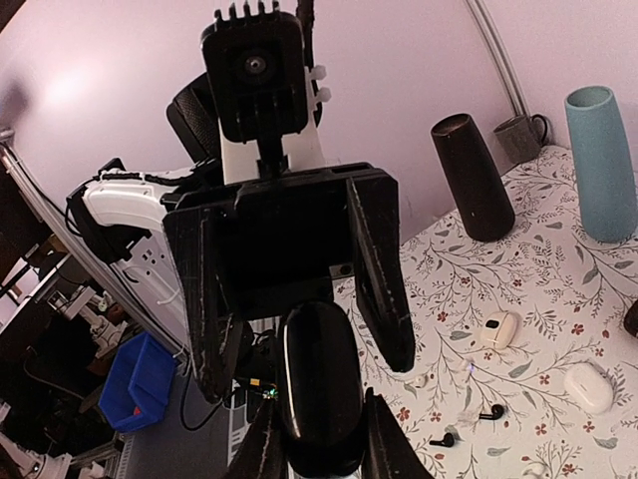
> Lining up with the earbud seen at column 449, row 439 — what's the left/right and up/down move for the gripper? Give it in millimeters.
right 146, then down 259
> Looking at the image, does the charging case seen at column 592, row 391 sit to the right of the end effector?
Yes
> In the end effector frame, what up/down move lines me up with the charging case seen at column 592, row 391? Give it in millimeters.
down 161
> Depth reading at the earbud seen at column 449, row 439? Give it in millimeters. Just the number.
323
